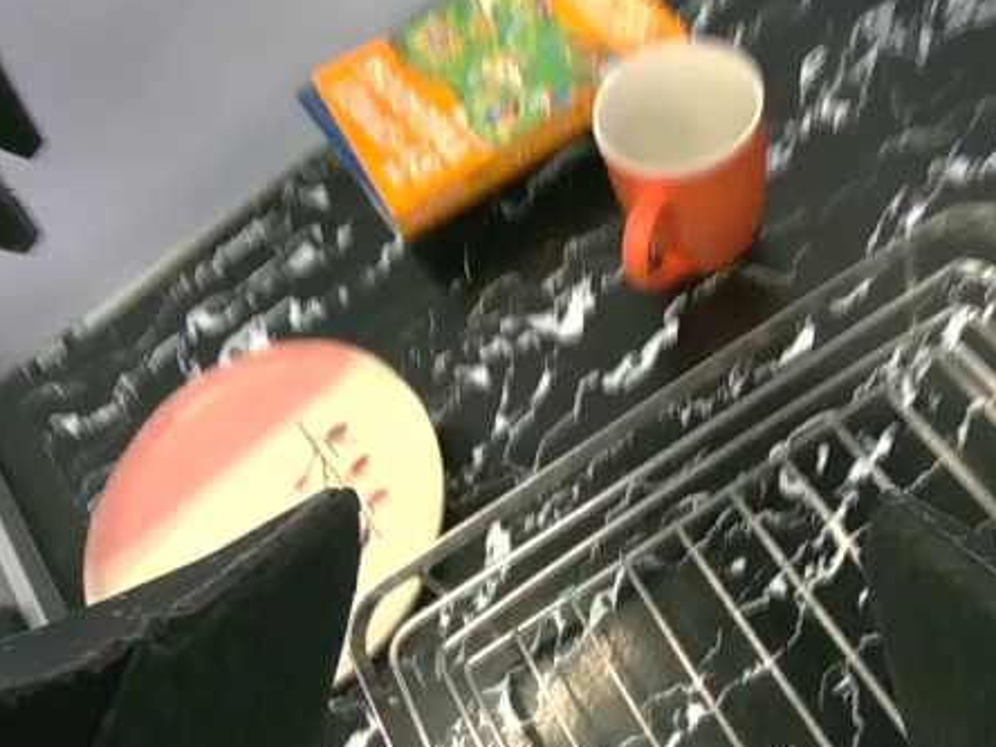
Which side should I shove the orange-red mug from, right or left, so it slides out of the frame across the closer side edge?
left
Which side should I shove the orange-red mug from, right or left, so it slides out of the frame across the closer side edge?
left
Suppose the picture is shown in a mirror. Does the plate at x=290, y=420 then appear on the right?
yes
